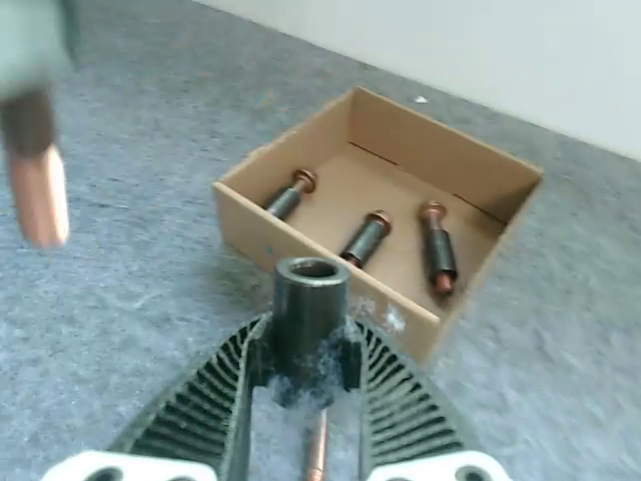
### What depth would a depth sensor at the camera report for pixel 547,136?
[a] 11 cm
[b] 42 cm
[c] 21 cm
[b]

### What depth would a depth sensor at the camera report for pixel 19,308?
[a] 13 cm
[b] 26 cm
[b]

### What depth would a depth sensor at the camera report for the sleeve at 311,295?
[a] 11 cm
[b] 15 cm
[a]

